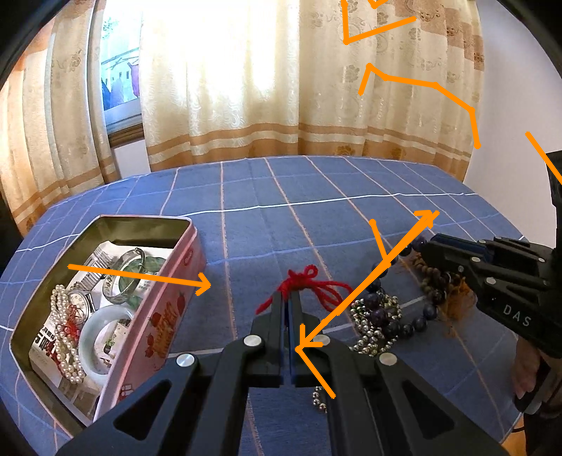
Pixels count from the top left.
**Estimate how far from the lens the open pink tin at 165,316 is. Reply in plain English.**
Seen from the camera, the open pink tin at 165,316 lies at a depth of 0.128 m.

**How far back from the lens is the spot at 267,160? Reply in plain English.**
The spot at 267,160 lies at roughly 0.410 m from the camera.

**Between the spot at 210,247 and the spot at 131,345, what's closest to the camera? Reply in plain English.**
When the spot at 210,247 and the spot at 131,345 are compared by distance to the camera, the closer is the spot at 131,345.

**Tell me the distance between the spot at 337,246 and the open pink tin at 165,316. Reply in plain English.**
The straight-line distance between the spot at 337,246 and the open pink tin at 165,316 is 0.175 m.

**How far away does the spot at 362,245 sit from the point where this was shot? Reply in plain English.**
The estimated depth of the spot at 362,245 from the camera is 0.226 m.

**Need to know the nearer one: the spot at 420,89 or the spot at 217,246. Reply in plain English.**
Weighing the spot at 420,89 against the spot at 217,246 for camera distance, the nearer is the spot at 217,246.

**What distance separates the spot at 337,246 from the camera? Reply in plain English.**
The distance from the camera to the spot at 337,246 is 0.224 m.

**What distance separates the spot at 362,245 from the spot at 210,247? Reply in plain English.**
The segment joining the spot at 362,245 and the spot at 210,247 has a length of 0.162 m.

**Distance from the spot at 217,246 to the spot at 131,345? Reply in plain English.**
Measured in 3D, the distance from the spot at 131,345 to the spot at 217,246 is 0.141 m.

